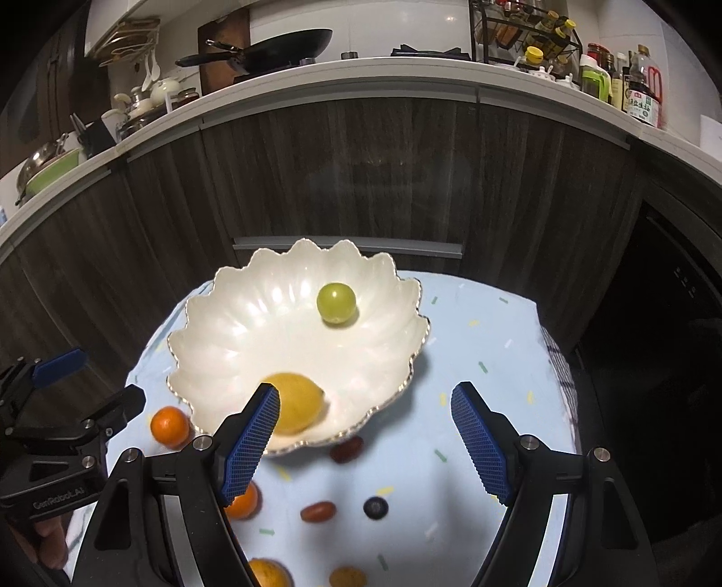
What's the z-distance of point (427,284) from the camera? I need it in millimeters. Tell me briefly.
From the lens, point (427,284) is about 398mm away.
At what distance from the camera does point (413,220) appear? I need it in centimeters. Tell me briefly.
The camera sees point (413,220) at a depth of 55.6cm.
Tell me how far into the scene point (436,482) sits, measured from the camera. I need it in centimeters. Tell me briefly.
Point (436,482) lies at roughly 20.6cm from the camera.
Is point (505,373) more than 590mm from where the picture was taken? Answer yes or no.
no
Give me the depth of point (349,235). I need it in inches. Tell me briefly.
Point (349,235) lies at roughly 24.0in from the camera.
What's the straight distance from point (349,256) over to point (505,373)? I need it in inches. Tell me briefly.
The real-world distance between point (349,256) and point (505,373) is approximately 9.5in.
